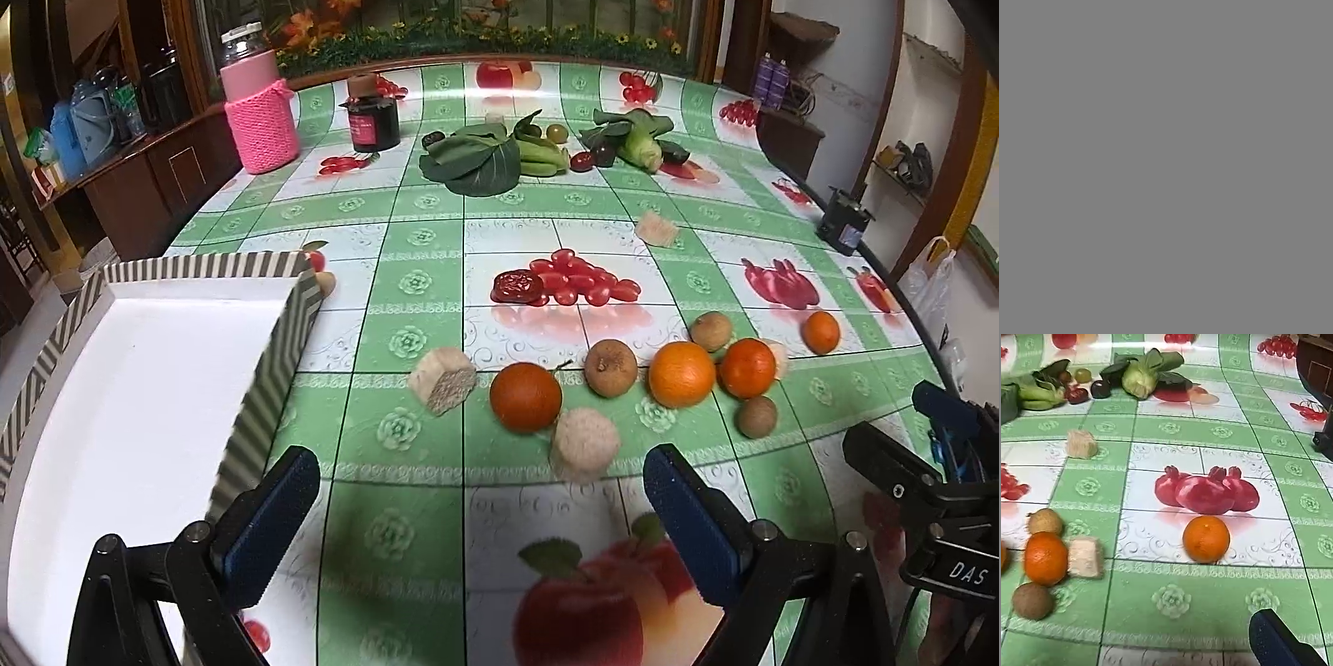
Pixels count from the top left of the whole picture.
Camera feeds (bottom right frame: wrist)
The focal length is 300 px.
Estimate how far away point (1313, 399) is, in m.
0.39
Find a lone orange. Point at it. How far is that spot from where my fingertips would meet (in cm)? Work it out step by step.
Where the fingertips would meet: at (1126, 607), depth: about 12.9 cm
Lone orange: at (1206, 538), depth: about 17.8 cm
Forward = object depth - fingertip depth = 17.8 - 12.9 = 4.9 cm
Right of the fingertips: about 4.9 cm
Down from the fingertips: about -2.8 cm
Distance = sqrt(forward^2 + right^2 + down^2) = sqrt(4.9^2 + 4.9^2 + (-2.8)^2) = 7.5 cm
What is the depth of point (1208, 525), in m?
0.18
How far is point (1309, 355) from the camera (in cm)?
99.2
